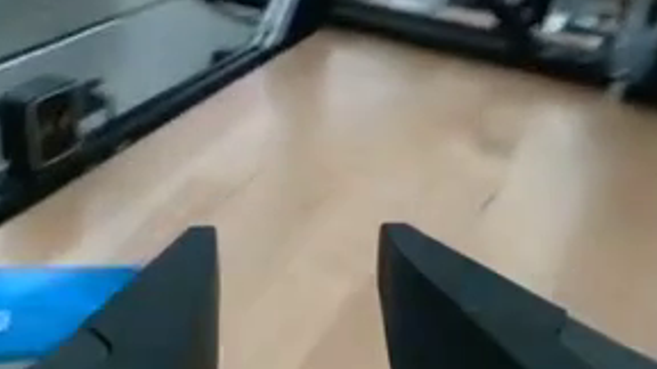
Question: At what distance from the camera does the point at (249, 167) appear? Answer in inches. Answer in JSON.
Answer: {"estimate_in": 19.6}

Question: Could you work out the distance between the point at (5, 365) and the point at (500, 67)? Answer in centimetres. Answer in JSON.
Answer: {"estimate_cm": 63.2}

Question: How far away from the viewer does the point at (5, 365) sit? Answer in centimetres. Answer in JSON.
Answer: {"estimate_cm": 22.2}

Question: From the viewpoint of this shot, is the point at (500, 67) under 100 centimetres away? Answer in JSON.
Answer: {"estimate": true}

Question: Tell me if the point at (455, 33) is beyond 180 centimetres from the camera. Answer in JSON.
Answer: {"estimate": false}

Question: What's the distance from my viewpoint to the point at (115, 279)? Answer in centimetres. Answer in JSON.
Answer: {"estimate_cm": 26.2}

